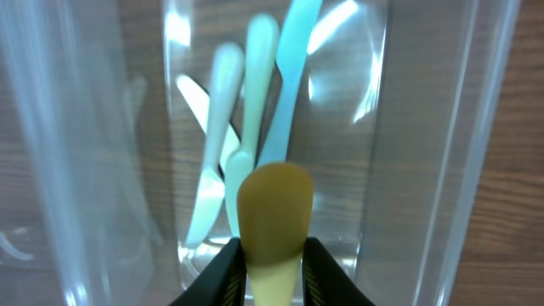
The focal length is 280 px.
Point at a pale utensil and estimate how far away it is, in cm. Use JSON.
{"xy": [227, 67], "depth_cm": 20.0}
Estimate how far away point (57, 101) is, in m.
0.225
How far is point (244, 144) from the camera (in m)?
0.216
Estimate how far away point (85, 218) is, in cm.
25.3
